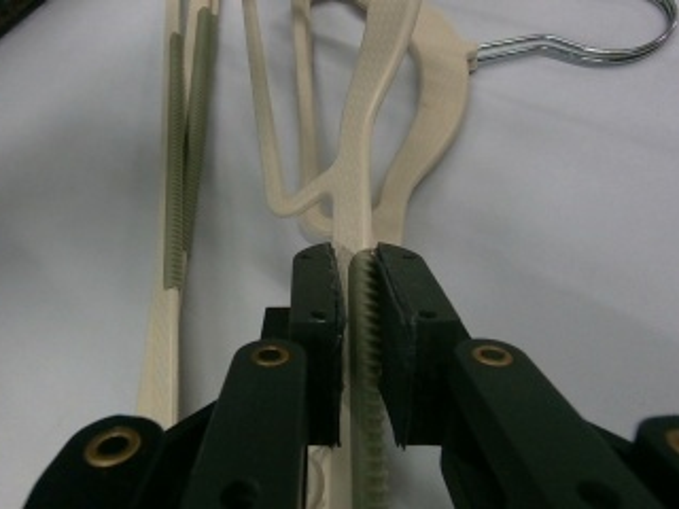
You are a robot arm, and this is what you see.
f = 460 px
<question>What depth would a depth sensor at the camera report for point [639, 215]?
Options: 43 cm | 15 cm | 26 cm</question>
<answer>15 cm</answer>
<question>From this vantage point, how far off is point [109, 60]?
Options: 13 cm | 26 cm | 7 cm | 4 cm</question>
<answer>26 cm</answer>
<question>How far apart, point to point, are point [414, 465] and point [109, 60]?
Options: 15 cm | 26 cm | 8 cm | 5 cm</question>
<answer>26 cm</answer>
